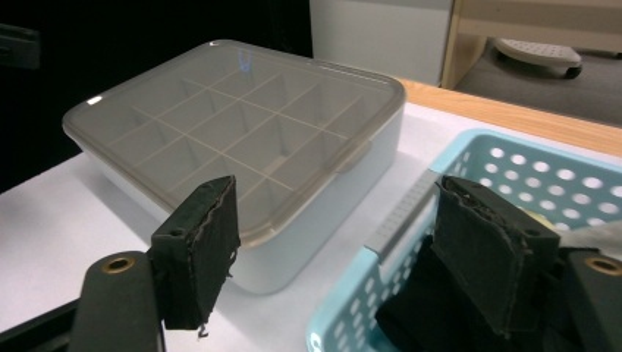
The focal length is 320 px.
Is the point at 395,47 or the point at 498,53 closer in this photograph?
the point at 395,47

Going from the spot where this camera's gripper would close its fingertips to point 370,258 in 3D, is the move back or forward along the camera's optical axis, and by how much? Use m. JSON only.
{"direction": "forward", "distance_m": 0.064}

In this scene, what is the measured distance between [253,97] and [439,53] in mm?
1251

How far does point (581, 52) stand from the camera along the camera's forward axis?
1653 mm

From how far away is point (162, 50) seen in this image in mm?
1113

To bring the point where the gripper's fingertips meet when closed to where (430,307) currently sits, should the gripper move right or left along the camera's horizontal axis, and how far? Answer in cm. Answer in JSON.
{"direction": "right", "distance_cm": 6.6}

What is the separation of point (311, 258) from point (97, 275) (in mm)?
222

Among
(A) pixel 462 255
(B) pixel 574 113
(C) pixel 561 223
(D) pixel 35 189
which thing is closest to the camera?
(A) pixel 462 255

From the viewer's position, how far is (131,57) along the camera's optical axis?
103.9 cm

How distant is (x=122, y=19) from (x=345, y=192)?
42.05 inches

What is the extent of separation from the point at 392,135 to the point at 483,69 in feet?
5.461

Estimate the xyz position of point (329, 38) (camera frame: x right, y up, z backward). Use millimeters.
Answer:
(99, 708, -1642)

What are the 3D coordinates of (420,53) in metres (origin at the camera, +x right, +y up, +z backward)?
(0.493, 0.547, -1.420)

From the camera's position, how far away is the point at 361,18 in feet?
4.837

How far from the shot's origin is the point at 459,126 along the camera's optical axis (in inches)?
15.20

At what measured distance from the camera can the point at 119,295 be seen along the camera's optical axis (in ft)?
0.185

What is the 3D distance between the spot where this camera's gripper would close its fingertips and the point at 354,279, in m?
0.076

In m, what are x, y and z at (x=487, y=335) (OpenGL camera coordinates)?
(0.096, -0.086, -0.171)

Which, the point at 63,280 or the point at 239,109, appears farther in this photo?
the point at 239,109

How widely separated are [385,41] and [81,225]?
146.0 cm

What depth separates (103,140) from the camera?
0.334 meters

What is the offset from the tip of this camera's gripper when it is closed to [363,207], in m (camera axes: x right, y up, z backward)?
(0.043, -0.024, -0.197)

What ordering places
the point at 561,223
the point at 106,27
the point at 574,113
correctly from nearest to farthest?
the point at 561,223 → the point at 106,27 → the point at 574,113

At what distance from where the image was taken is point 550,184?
0.230m

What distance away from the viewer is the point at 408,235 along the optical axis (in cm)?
22.8

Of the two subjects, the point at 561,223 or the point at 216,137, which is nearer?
the point at 561,223

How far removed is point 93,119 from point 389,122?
0.320 metres
